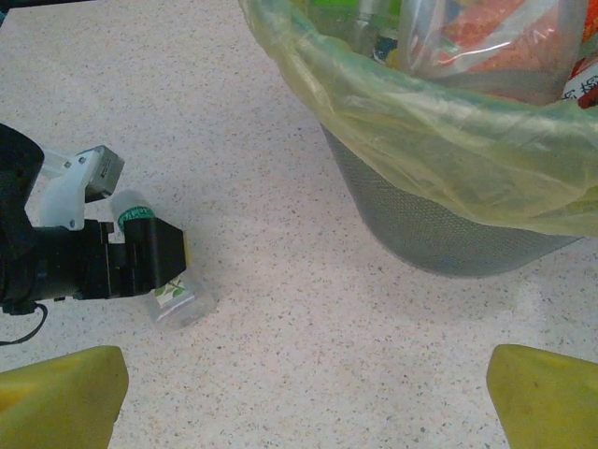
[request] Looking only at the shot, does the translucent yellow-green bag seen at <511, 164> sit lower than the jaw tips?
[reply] no
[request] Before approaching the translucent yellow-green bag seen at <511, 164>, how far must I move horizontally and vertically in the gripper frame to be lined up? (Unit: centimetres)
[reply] 5.4 to the right, then 4.5 up
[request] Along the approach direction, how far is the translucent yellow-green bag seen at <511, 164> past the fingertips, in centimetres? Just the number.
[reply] 2.5
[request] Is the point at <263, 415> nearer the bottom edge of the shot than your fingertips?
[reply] yes
